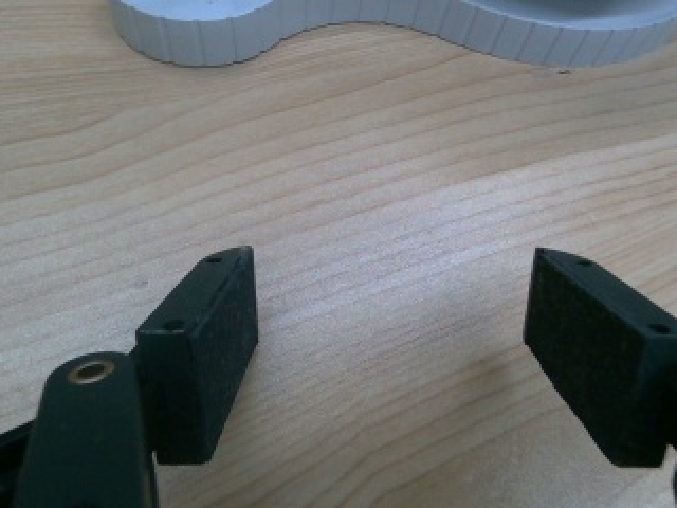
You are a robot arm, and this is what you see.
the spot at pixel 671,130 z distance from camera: 6 inches
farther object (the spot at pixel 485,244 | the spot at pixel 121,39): the spot at pixel 121,39
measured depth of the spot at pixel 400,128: 6 inches
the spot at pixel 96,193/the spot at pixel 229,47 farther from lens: the spot at pixel 229,47
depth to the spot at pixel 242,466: 4 inches
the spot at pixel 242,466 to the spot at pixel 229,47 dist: 5 inches
